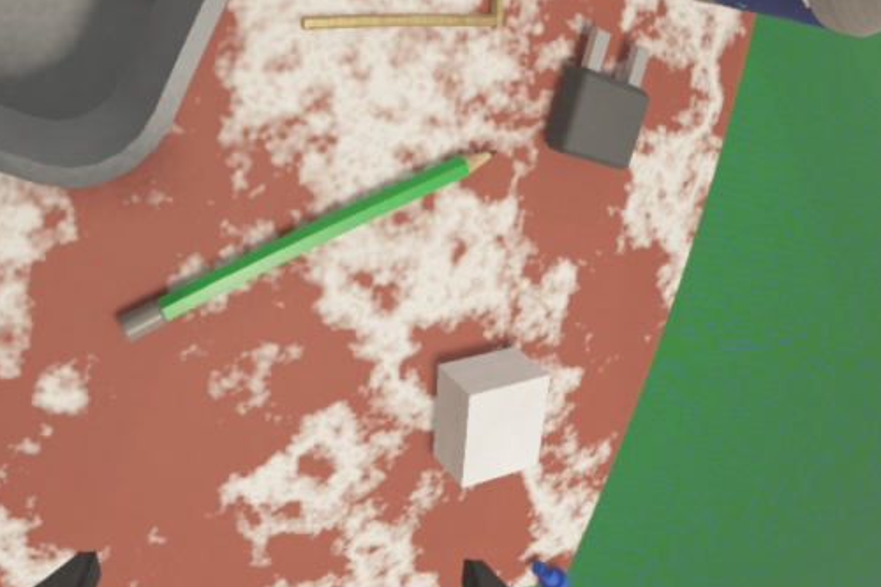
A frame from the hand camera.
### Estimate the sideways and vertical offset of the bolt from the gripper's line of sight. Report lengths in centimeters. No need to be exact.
12 centimetres right and 17 centimetres down.

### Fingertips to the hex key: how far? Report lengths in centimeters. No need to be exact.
Approximately 18 centimetres.

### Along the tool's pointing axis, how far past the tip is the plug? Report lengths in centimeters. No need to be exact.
Approximately 17 centimetres.

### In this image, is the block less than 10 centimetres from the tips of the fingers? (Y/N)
N.

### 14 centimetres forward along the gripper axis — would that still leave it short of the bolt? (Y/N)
Y.

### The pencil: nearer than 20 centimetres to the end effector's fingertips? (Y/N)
Y.

